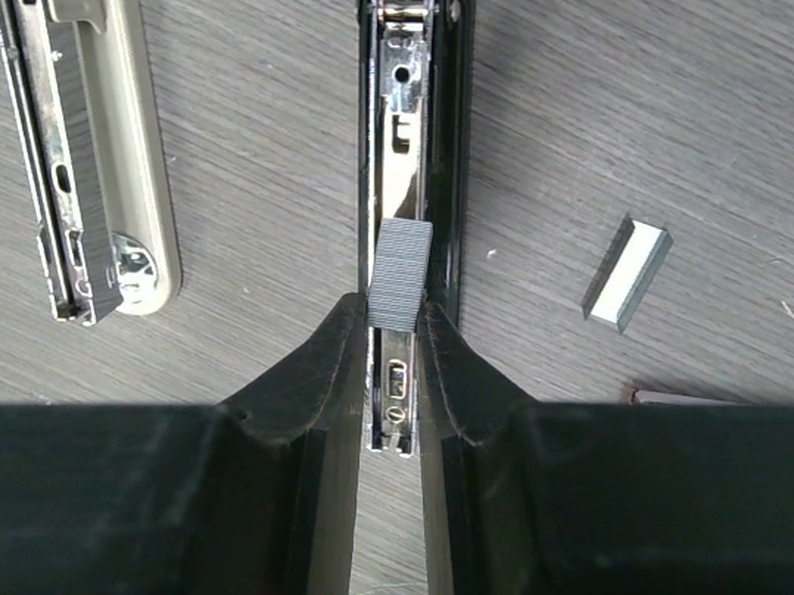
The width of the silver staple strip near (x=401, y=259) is 12 mm.
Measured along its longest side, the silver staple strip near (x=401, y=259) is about 26 mm.
